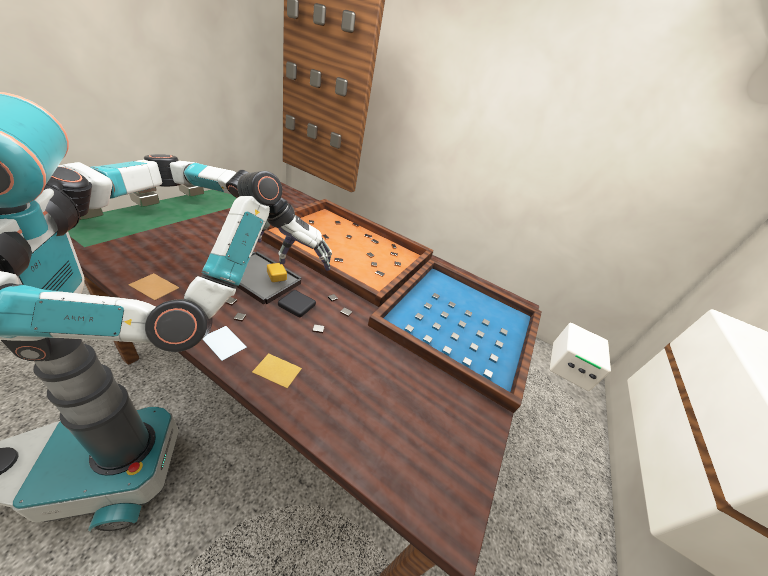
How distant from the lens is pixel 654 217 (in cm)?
182.3

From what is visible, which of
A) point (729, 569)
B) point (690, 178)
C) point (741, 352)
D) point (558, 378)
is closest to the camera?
point (729, 569)

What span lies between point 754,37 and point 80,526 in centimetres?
348.9

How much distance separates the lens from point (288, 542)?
47.27 inches

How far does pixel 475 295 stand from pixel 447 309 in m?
0.217

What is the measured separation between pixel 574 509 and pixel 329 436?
153.3cm

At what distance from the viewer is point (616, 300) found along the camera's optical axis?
83.71 inches

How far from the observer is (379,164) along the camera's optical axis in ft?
8.489

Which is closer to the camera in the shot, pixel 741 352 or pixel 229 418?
pixel 741 352

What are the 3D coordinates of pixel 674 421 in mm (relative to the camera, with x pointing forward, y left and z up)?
(877, -851, -391)

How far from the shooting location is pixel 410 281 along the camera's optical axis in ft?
4.425

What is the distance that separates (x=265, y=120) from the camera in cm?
267.6

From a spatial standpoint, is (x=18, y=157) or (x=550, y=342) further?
(x=550, y=342)

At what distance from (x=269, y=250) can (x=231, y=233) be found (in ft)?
2.729

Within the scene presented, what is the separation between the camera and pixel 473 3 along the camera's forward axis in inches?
71.28

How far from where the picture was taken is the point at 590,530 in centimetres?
147.1

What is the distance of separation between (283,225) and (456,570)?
0.836 m

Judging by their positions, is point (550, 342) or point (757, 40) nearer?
point (757, 40)

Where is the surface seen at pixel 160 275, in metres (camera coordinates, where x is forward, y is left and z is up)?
(1.119, 0.836, 0.047)

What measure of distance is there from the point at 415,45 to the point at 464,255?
1.552 meters

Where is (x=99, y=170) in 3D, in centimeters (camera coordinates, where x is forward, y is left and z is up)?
(81.5, 77.5, 32.0)

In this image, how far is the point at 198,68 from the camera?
2.055 m

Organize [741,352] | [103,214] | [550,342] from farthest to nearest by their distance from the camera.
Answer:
[550,342] → [103,214] → [741,352]
